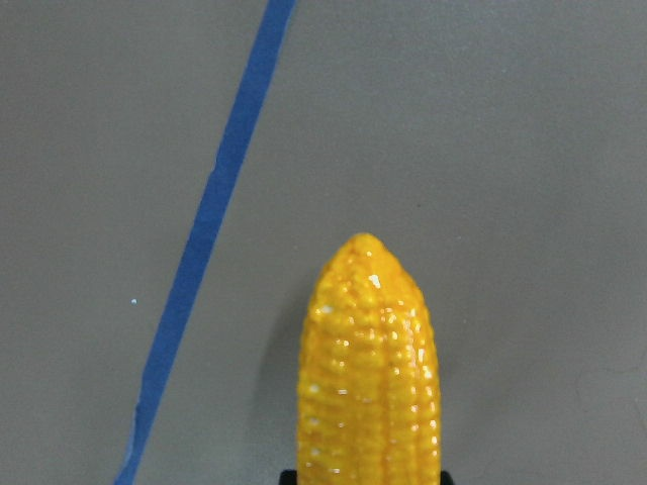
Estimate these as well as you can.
### What is the true 3D distance from the surface at (643, 444) to the surface at (520, 322)? Measure in centimeters.
7.3

### The surface at (409, 388) and the surface at (280, 31): which one is nearer to the camera?
surface at (409, 388)

### does the surface at (340, 413) sit closer to the lens than the surface at (643, 444) does
Yes

### What distance is there between the surface at (280, 31) and the surface at (65, 120)? Measure in centimeters.
8.5

### Tell me whether the surface at (414, 296) is closer to the camera than the surface at (520, 322).
Yes

### need distance the surface at (414, 296) to the surface at (340, 413)
Measure in centimeters.
3.9

